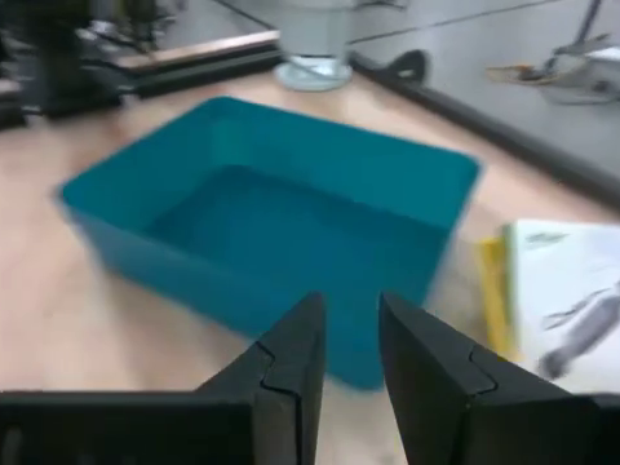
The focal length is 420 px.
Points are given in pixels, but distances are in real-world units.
The direct distance between point (368,119) and point (207,249) works out to 27.6 cm.
The distance between the lens and point (273,227) is 35.6 cm.
Checking point (465,345) against point (207,249), the one with less depth is point (465,345).
From the lens, point (368,119) is about 50.9 cm away.
The camera sees point (527,120) at a depth of 232.7 cm.
Straight-line distance, point (527,120) to point (421,441): 263.2 cm.
